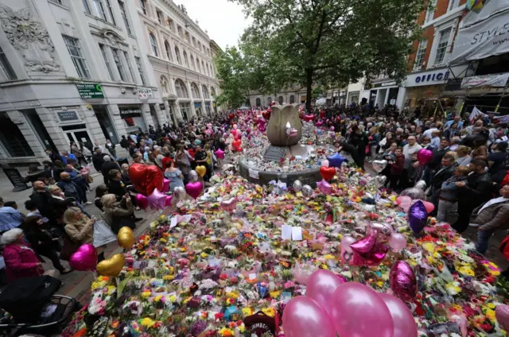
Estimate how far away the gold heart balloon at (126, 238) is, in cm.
295.3
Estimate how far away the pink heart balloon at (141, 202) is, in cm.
404.7
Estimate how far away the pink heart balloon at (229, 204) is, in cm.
395.1
